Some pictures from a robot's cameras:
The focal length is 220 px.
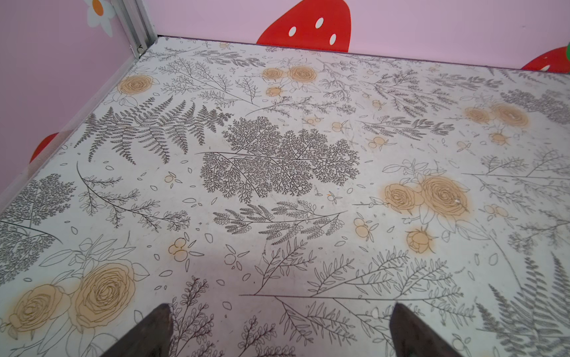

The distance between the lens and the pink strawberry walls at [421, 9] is 31.6 cm.
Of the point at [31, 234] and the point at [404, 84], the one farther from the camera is the point at [404, 84].
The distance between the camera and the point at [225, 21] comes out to 36.1 cm.
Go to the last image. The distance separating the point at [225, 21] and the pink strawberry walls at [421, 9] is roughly 28.9 cm.
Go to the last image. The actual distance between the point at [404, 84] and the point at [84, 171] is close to 38.0 cm.
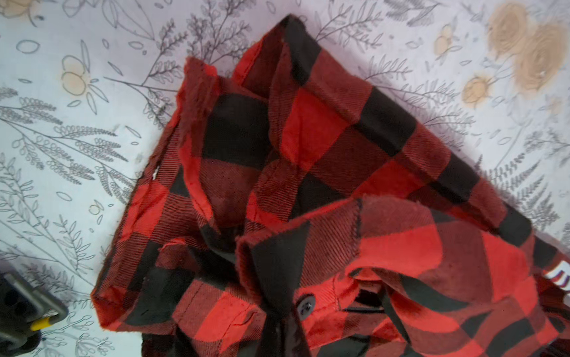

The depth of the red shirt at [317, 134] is 13.9 cm.
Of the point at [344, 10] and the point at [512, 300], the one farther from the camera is the point at [512, 300].
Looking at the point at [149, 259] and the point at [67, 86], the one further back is the point at [149, 259].
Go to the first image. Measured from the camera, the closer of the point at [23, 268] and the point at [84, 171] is the point at [23, 268].
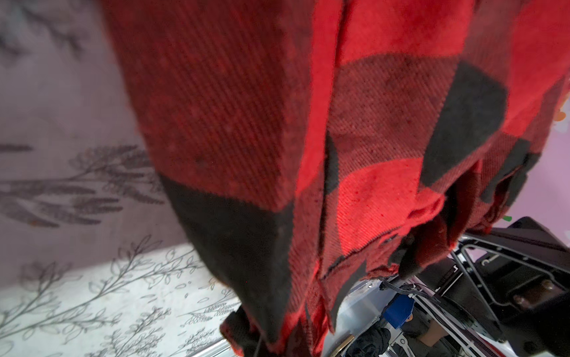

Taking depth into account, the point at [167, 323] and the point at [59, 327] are 4.7 cm apart.
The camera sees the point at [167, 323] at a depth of 11.8 cm.
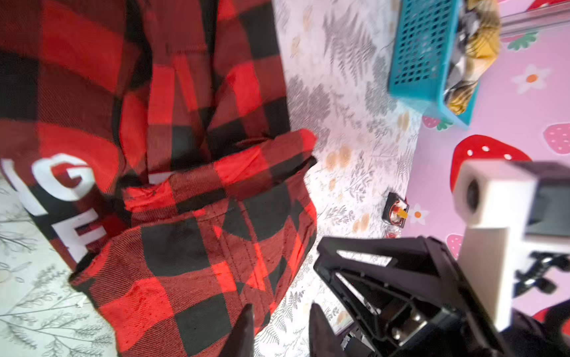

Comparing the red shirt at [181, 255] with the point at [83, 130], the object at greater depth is the red shirt at [181, 255].
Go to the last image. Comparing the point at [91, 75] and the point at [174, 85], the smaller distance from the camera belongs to the point at [91, 75].
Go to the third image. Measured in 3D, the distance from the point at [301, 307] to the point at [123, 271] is 6.9 cm.
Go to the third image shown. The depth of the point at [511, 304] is 16.5 cm.
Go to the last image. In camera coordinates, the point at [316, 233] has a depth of 34.9 cm.
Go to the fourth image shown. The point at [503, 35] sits 55.0 cm from the camera.
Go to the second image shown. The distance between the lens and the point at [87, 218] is 13.9 cm.
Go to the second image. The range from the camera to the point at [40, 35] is 11.0 cm.
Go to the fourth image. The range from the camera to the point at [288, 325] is 35.7 cm.
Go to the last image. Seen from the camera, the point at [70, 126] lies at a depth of 13.7 cm.
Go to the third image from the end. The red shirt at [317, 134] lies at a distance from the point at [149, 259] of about 13.0 cm.
